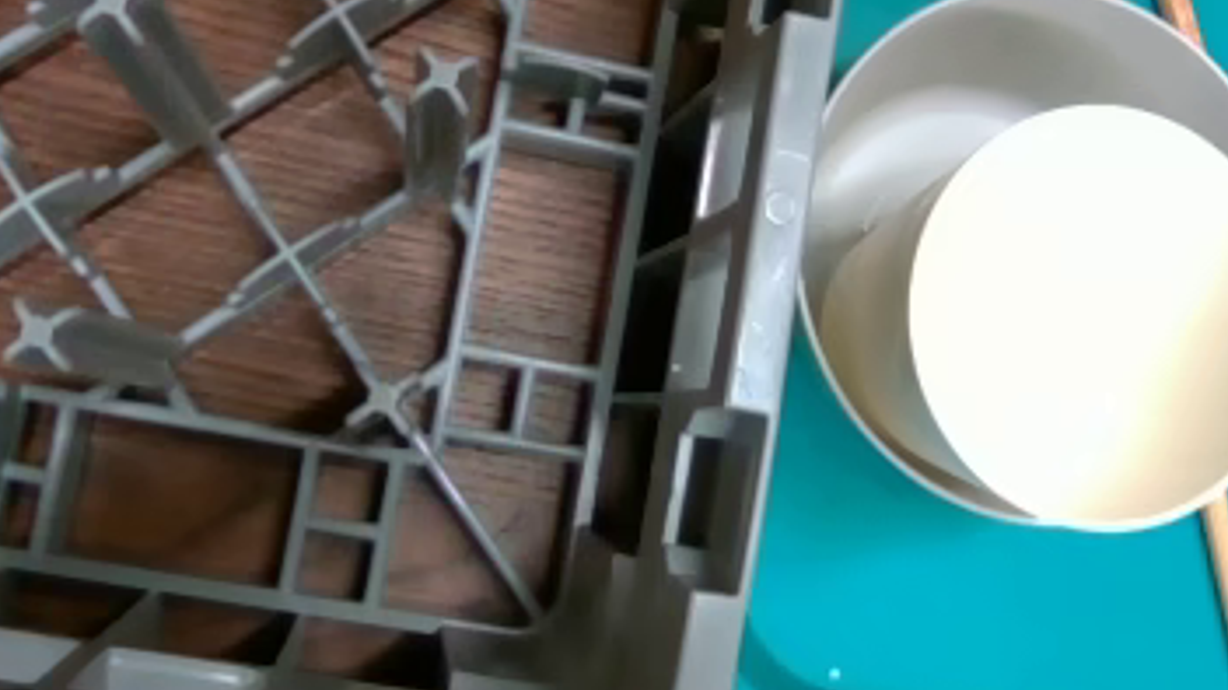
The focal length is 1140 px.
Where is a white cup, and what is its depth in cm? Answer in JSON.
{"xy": [1058, 302], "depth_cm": 20.5}
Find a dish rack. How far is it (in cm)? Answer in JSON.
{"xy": [274, 684], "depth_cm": 19.7}
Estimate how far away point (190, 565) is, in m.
0.26
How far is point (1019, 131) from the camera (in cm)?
20.1
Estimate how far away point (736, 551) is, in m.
0.18
